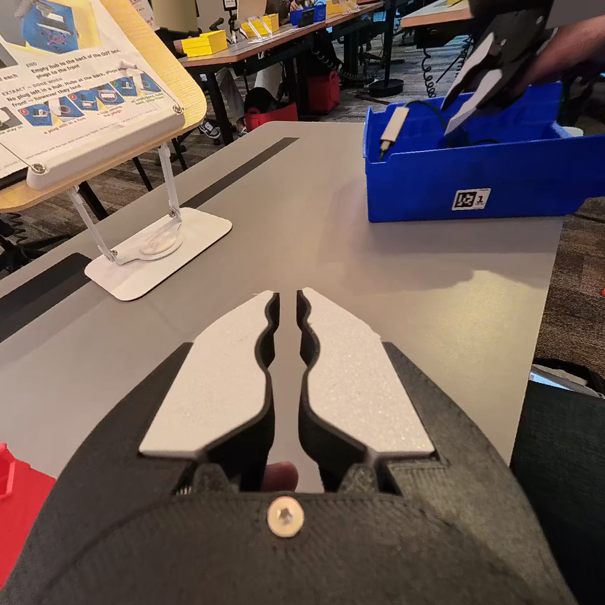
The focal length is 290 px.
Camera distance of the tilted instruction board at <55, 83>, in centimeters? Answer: 33.9 centimeters
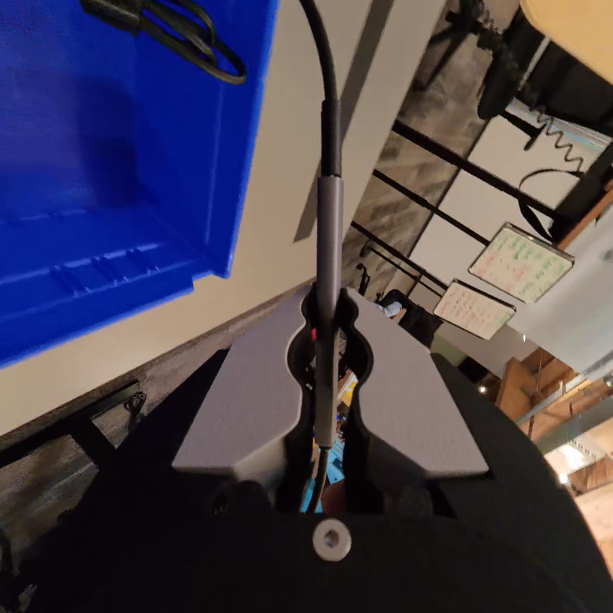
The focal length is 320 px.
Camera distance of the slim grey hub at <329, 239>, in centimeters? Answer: 11.2 centimeters
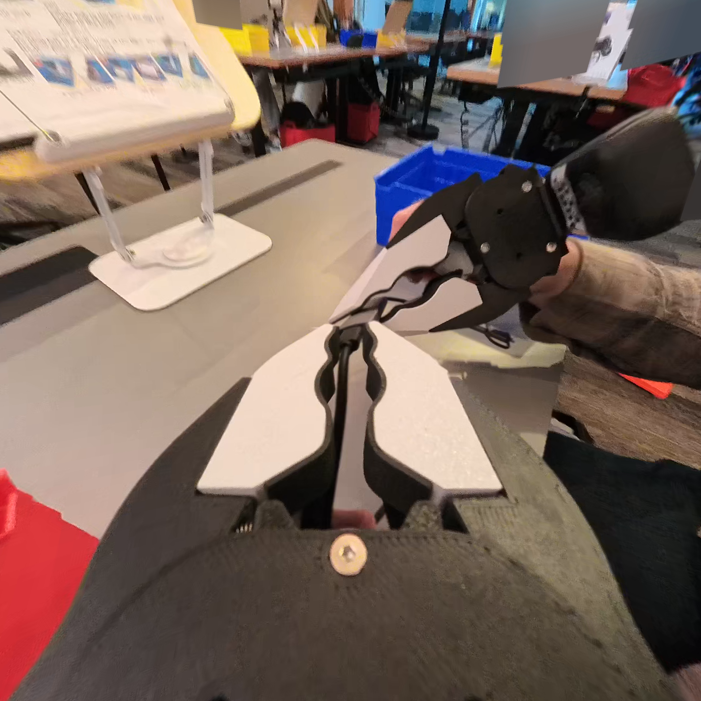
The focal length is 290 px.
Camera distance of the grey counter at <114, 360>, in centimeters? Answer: 32.2 centimeters
